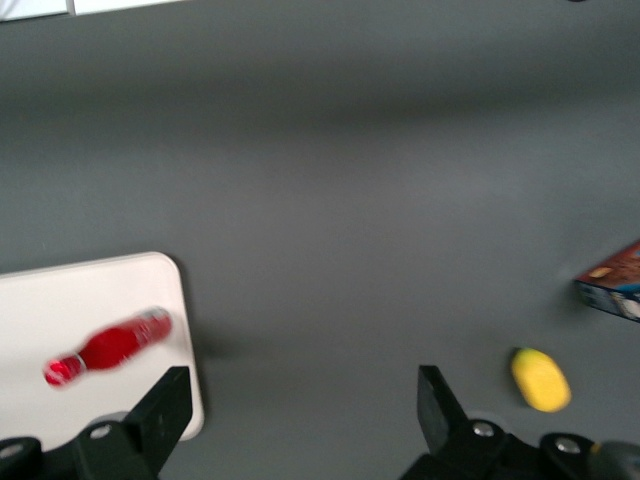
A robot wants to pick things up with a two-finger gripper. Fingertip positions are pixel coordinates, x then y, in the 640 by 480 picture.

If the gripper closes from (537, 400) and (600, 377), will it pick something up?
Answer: No

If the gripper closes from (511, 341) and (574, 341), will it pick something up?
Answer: No

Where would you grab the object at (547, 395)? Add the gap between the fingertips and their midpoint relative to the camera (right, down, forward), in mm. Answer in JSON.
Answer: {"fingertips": [[503, 377], [567, 377]], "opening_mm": 83, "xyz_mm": [281, 183, 509]}

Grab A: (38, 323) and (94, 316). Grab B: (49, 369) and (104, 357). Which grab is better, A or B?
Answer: B

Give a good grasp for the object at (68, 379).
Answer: [[65, 343], [96, 378]]

